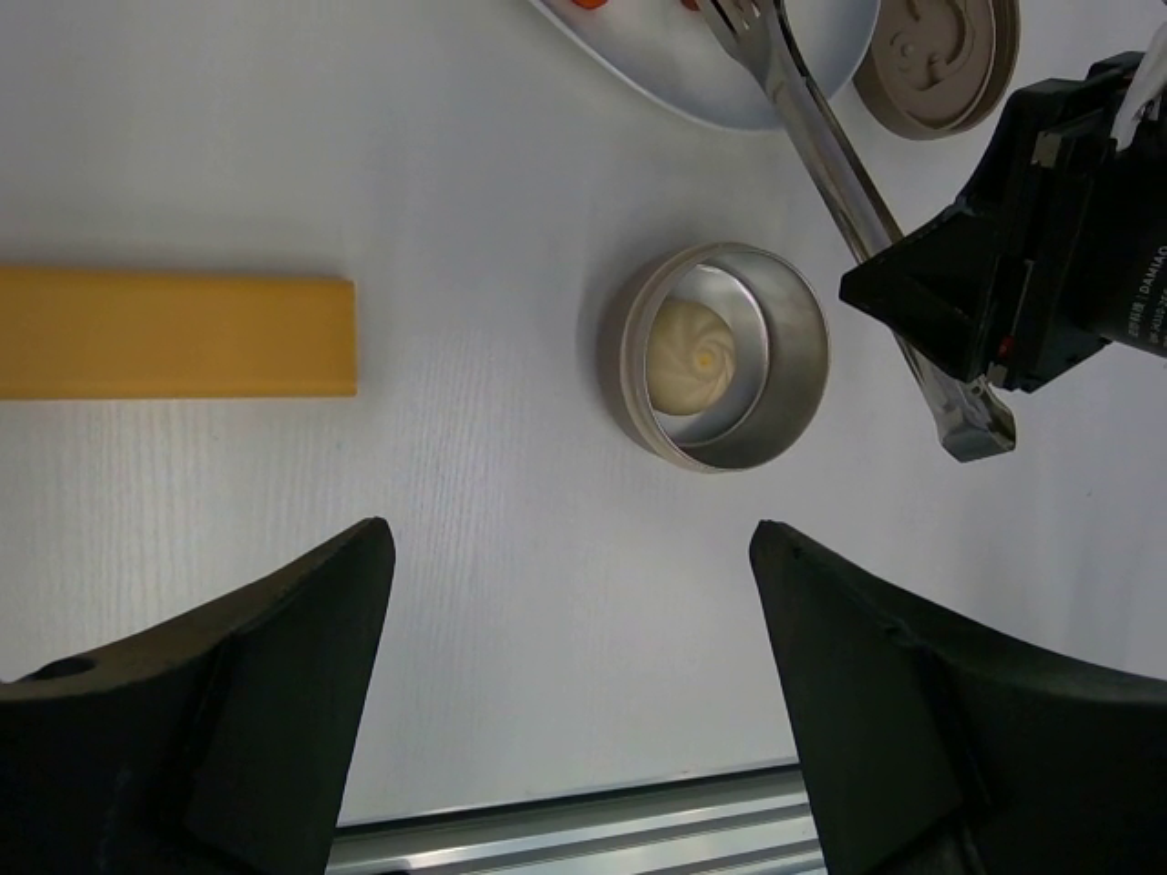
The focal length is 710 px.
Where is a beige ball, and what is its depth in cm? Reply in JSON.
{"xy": [690, 338], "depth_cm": 35.0}
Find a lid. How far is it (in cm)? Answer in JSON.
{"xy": [934, 73], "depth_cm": 42.2}
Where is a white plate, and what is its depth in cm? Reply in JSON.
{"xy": [653, 44], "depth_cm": 34.9}
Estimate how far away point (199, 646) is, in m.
0.081
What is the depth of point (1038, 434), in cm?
51.3
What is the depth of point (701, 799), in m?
0.450
